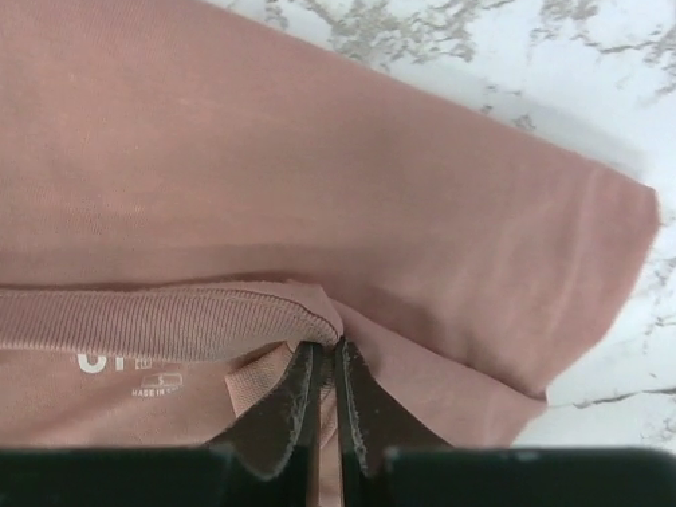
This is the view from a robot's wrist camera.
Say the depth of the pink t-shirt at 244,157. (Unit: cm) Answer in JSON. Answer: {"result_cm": 15.4}
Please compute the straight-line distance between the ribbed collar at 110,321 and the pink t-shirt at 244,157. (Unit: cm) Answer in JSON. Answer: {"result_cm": 6.0}
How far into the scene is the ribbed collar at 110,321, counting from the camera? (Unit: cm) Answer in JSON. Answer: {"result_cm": 14.6}
